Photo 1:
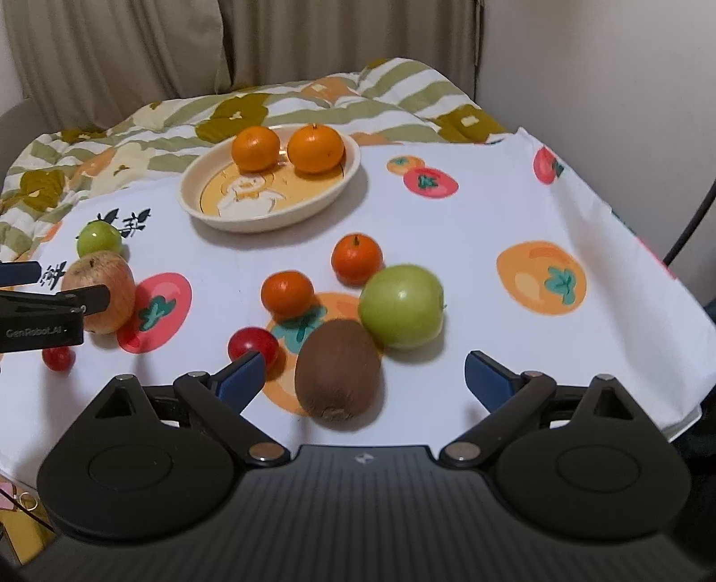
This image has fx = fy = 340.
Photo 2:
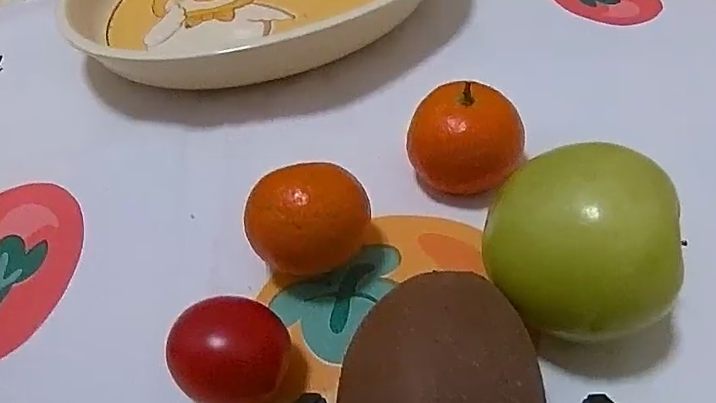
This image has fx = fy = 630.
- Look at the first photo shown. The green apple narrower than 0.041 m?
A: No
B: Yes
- A: No
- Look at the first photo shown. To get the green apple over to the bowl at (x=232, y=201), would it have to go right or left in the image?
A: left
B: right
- A: left
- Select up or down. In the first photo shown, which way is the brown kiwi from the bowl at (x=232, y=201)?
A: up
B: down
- B: down
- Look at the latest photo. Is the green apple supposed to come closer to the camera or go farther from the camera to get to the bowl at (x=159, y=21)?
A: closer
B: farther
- B: farther
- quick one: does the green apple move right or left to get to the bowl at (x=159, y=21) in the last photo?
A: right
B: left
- B: left
